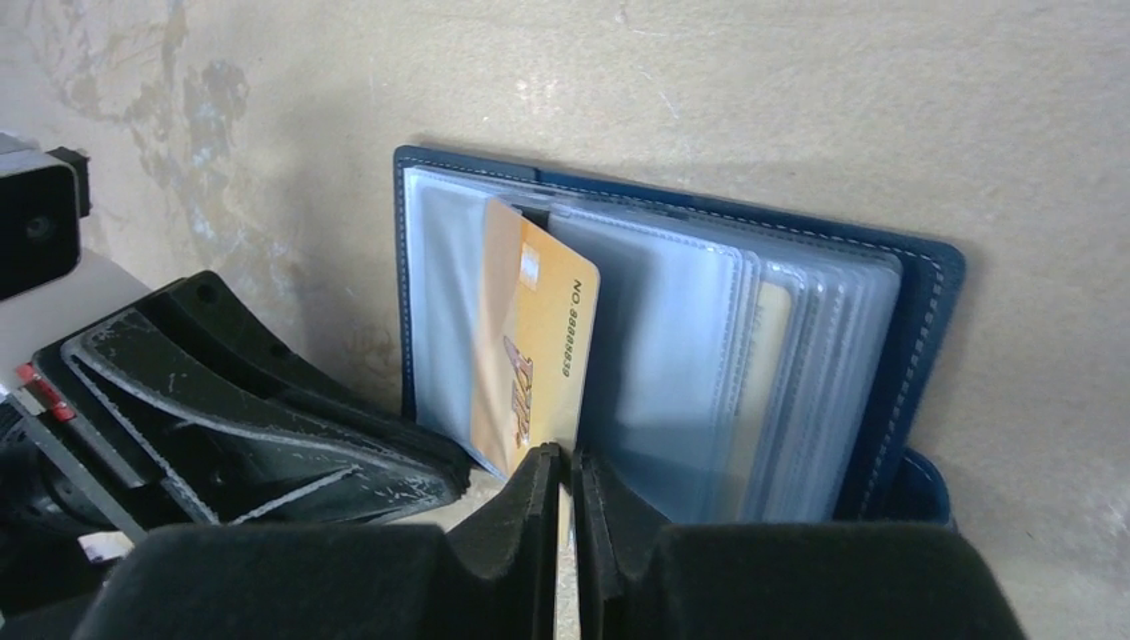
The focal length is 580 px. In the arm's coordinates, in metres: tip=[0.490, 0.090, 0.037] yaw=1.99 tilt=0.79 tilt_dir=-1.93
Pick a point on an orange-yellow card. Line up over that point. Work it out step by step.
Orange-yellow card: at (533, 334)
Going straight down, the gripper lands at: (620, 434)
Offset right in the picture ≈ -0.011 m
Offset up in the picture ≈ 0.034 m
Picture right, in the arm's axes = (cos(yaw), sin(yaw)) = (cos(1.99), sin(1.99)) = (-0.407, 0.913)
Picture up, in the arm's axes = (-sin(yaw), cos(yaw)) = (-0.913, -0.407)
Move = offset right · picture right + offset up · picture up = -0.011 · (-0.407, 0.913) + 0.034 · (-0.913, -0.407) = (-0.027, -0.024) m
Target = tip + move = (0.490, 0.090) + (-0.027, -0.024) = (0.463, 0.066) m
Length of the move = √((-0.027)² + (-0.024)²) = 0.036 m
Lined up before the move (within 0.02 m)? 0.036 ≥ 0.02, so no
